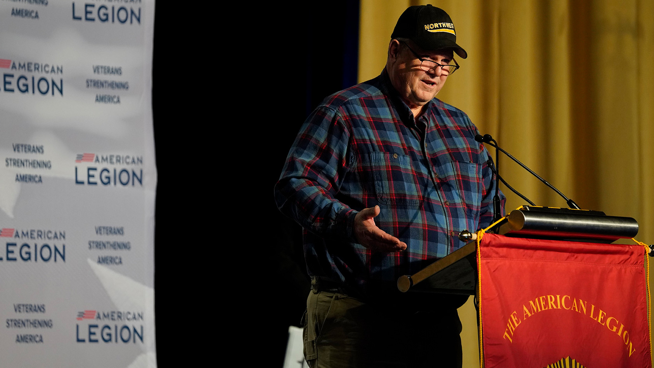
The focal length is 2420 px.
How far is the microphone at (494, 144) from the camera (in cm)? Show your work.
Opposite edges: (477, 134), (580, 208)
True size across the view: about 36.3 cm
Apparent size = sqrt((580 - 477)^2 + (208 - 134)^2) = 127 px
Distance from the camera = focal length * true size / apparent size = 2420 * 36.3 / 127 = 691.7 cm
